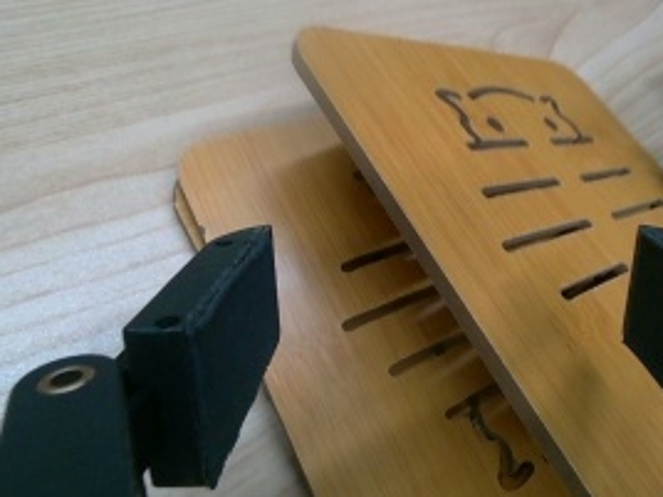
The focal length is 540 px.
For this image, determine the depth of pixel (265,216). I need it in mm. Roughly is fine. 148 mm
Compare pixel (204,463) with pixel (119,250): which one is closer to the camera? pixel (204,463)
Answer this for the image: pixel (256,488) closer to the camera than pixel (209,60)? Reply YES or NO. YES
is pixel (236,77) behind pixel (431,161) depth-wise
Reply YES or NO. YES
